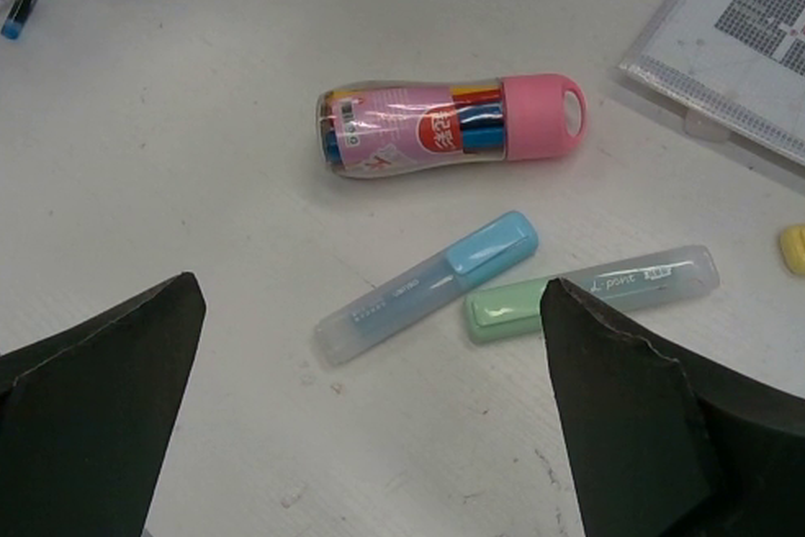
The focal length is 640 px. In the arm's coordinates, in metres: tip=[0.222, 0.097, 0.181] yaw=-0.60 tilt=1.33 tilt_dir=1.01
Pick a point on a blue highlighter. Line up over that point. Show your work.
Blue highlighter: at (426, 287)
Spot straight below the gripper: (432, 407)
Gap right in the image ≈ -0.001 m
Gap up in the image ≈ 0.055 m
Image right, in the arm's axes = (cos(yaw), sin(yaw)) = (cos(-0.60), sin(-0.60)) = (0.825, -0.565)
Image up, in the arm's axes = (-sin(yaw), cos(yaw)) = (0.565, 0.825)
Move = gap right × image right + gap up × image up = -0.001 × (0.825, -0.565) + 0.055 × (0.565, 0.825) = (0.030, 0.046) m
New position = tip + move = (0.222, 0.097) + (0.030, 0.046) = (0.252, 0.143) m
Distance to move = √(0.030² + 0.046²) = 0.055 m
Lined up already (within 0.02 m)? 0.055 ≥ 0.02, so no
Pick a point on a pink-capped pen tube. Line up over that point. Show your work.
Pink-capped pen tube: at (447, 126)
Spot straight below the gripper: (432, 407)
Gap right in the image ≈ 0.013 m
Gap up in the image ≈ 0.126 m
Image right, in the arm's axes = (cos(yaw), sin(yaw)) = (cos(-0.60), sin(-0.60)) = (0.825, -0.565)
Image up, in the arm's axes = (-sin(yaw), cos(yaw)) = (0.565, 0.825)
Move = gap right × image right + gap up × image up = 0.013 × (0.825, -0.565) + 0.126 × (0.565, 0.825) = (0.082, 0.097) m
New position = tip + move = (0.222, 0.097) + (0.082, 0.097) = (0.304, 0.194) m
Distance to move = √(0.082² + 0.097²) = 0.127 m
Lined up already (within 0.02 m)? 0.127 ≥ 0.02, so no
